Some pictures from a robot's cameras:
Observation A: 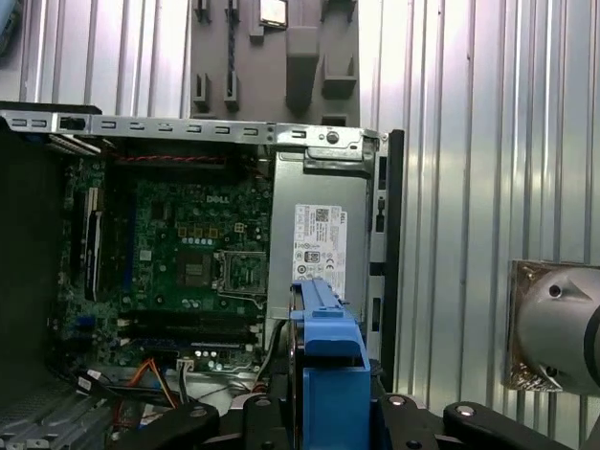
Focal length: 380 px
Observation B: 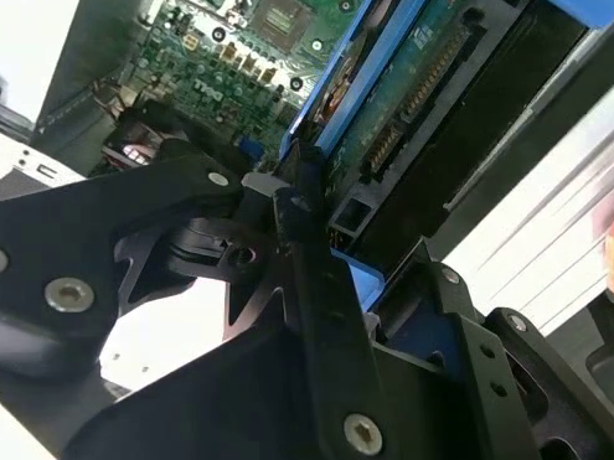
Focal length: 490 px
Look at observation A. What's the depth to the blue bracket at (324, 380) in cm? 11.6
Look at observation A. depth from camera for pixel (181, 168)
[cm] 31.6
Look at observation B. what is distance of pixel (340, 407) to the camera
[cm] 6.6
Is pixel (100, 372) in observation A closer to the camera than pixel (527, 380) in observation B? no
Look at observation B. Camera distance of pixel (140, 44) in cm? 40.8
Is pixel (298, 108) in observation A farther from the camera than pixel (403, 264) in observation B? yes
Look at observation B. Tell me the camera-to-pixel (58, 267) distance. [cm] 7.1
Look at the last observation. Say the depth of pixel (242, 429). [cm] 6.5
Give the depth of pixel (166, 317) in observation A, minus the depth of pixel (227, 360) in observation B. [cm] 36.4
